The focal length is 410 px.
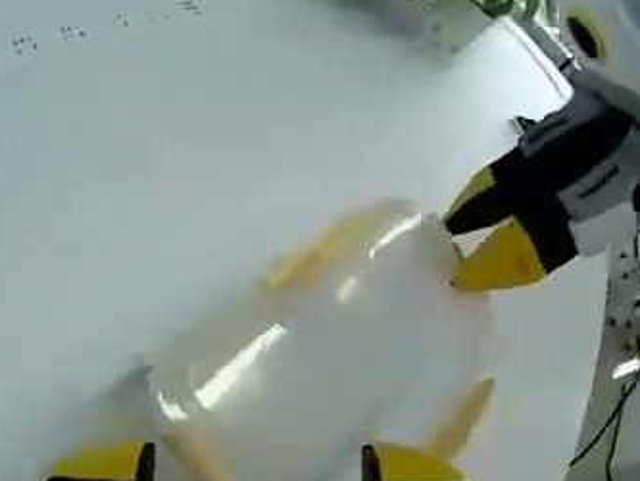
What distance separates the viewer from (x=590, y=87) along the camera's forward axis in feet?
0.595

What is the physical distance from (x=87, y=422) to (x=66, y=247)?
0.307ft

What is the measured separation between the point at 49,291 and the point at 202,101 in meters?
0.181

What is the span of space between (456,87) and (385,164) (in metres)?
0.292

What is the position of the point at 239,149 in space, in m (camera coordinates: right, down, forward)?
(-0.056, -0.065, 0.280)

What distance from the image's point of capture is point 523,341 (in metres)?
0.346

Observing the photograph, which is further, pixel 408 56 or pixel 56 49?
pixel 408 56

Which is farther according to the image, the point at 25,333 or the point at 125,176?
the point at 125,176

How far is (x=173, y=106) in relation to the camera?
270mm

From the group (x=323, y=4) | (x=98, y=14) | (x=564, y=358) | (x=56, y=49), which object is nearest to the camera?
(x=56, y=49)

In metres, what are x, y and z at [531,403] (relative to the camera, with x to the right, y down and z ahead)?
(0.199, 0.143, 0.315)

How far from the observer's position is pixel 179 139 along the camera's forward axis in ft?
0.847

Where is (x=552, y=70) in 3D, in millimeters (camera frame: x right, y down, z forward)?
(903, -640, 1264)

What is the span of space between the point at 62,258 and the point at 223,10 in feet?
1.024

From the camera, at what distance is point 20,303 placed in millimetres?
161

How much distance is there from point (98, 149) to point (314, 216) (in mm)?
152

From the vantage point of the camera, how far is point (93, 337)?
17.4 centimetres

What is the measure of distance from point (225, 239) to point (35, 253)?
112 millimetres

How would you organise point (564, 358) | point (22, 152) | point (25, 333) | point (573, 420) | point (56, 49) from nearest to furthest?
point (25, 333), point (22, 152), point (56, 49), point (573, 420), point (564, 358)

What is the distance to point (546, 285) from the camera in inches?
16.51

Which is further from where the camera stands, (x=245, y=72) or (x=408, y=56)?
(x=408, y=56)

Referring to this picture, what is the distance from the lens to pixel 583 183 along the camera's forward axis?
158mm

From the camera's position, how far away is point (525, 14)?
1.641 feet
